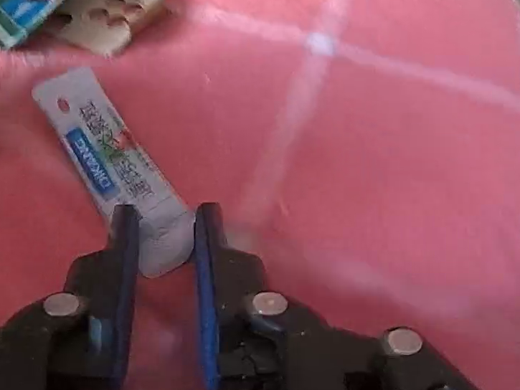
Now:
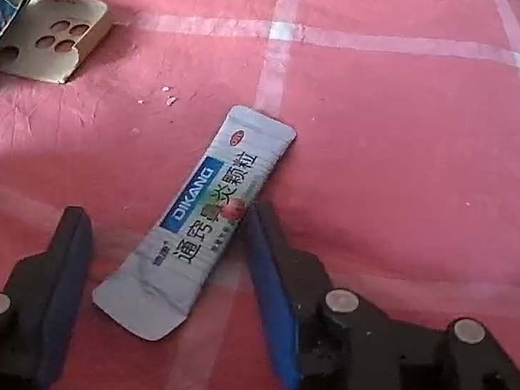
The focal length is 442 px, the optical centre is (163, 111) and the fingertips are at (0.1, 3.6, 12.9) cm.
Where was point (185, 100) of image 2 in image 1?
[223, 92]
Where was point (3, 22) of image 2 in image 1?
out of view
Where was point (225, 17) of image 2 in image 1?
[272, 21]
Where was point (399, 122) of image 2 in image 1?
[416, 147]
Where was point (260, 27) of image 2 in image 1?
[303, 36]
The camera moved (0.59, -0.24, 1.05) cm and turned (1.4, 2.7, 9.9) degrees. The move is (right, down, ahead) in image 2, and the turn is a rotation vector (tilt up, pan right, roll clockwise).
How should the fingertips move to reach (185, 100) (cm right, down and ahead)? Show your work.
Match in image 1: (223, 92)
Lens distortion: small
With the camera's turn undone = (223, 92) rotated by (-1.4, -2.7, -9.9) degrees = (199, 95)
Disparity in x = 199 - 185 = 14 px
Pixels from centre = 199 - 163 = 36 px
Depth = (focal length × move right - pixels from centre × move ahead) / disparity = (442 × 0.59 - 36 × 1.05) / 14 = (260.78 - 37.8) / 14 = 222.98 / 14 = 15.9 cm
Right of the camera = (x - centre x) × depth / focal length = (185 - 163) × 15.9 / 442 = 0.8 cm
Down from the camera = (y - centre y) × depth / focal length = (100 - 111) × 15.9 / 442 = -0.4 cm
Offset = (right, down, depth) - fingertips = (0.8, -0.4, 15.9) - (0.1, 3.6, 12.9) = (0.7, -4.0, 3.0) cm
Would closing now pinch that exact spot? no
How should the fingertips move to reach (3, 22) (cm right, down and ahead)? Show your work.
Match in image 1: out of view, so can't triangulate
Estimated depth ≈ 19.0 cm
Right of the camera ≈ -7.3 cm
Down from the camera ≈ -4.1 cm
Offset = (right, down, depth) - fingertips = (-7.3, -4.1, 19.0) - (0.1, 3.6, 12.9) = (-7.4, -7.7, 6.1) cm
Would closing now pinch that exact spot? no
